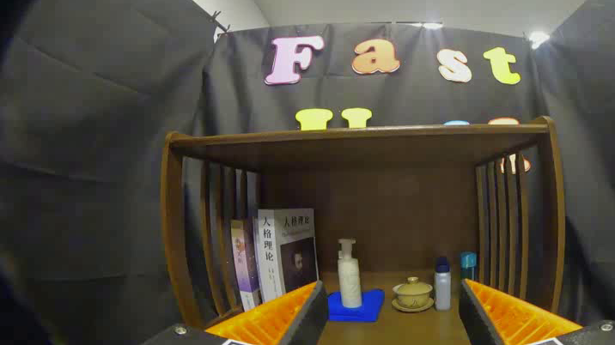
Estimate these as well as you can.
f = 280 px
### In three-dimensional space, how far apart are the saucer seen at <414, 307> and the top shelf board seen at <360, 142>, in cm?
39.1 centimetres

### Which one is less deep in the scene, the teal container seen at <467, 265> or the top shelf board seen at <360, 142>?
It looks like the top shelf board is nearer.

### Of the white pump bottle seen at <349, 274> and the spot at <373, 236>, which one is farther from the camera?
Probably the spot at <373, 236>.

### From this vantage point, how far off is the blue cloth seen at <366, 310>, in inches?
19.4 inches or so.

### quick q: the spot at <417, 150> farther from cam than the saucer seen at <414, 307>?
no

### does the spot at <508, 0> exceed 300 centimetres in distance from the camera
no

